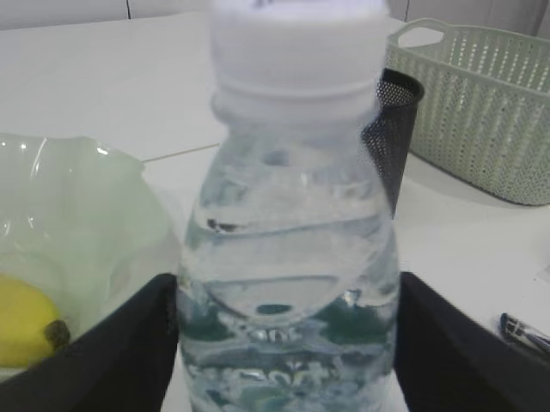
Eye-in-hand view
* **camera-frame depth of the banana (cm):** 20
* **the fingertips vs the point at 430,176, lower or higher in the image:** lower
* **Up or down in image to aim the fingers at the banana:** down
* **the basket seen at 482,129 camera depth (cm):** 35
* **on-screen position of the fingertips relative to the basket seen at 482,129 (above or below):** below
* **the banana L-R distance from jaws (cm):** left 12
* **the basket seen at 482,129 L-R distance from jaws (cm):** right 17
